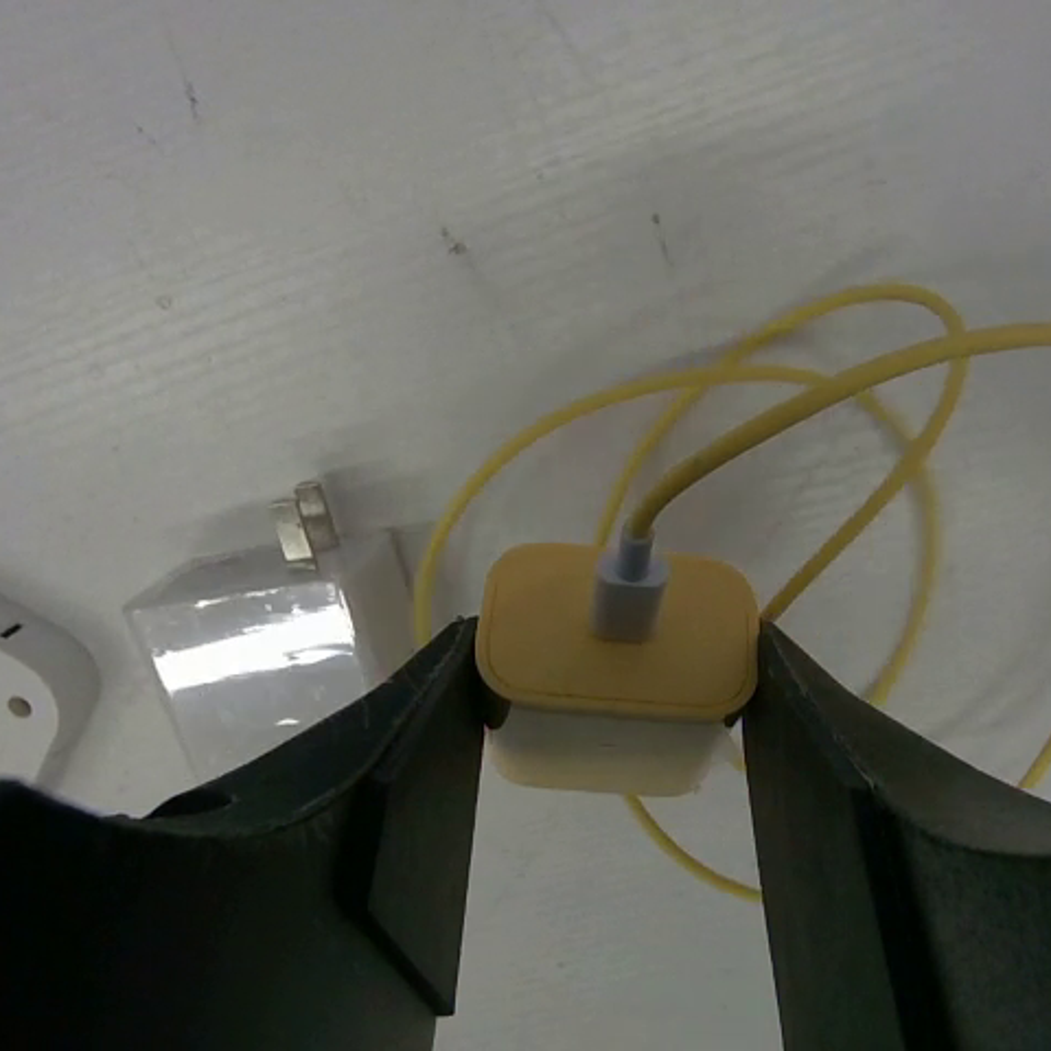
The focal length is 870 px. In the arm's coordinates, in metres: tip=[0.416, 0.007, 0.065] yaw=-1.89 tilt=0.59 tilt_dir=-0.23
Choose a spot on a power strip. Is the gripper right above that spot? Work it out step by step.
Power strip: pixel (1, 684)
Going straight down, the gripper lands at: (616, 642)
Gap right in the image ≈ -0.151 m
Gap up in the image ≈ -0.032 m
Image right, in the arm's axes = (cos(yaw), sin(yaw)) = (cos(-1.89), sin(-1.89)) = (-0.314, -0.949)
Image up, in the arm's axes = (-sin(yaw), cos(yaw)) = (0.949, -0.314)
Move = gap right · image right + gap up · image up = -0.151 · (-0.314, -0.949) + (-0.032) · (0.949, -0.314) = (0.017, 0.153) m
New position = tip + move = (0.416, 0.007) + (0.017, 0.153) = (0.433, 0.160) m
Length of the move = √(0.017² + 0.153²) = 0.154 m
Lined up (within 0.02 m)? 0.154 ≥ 0.02, so no
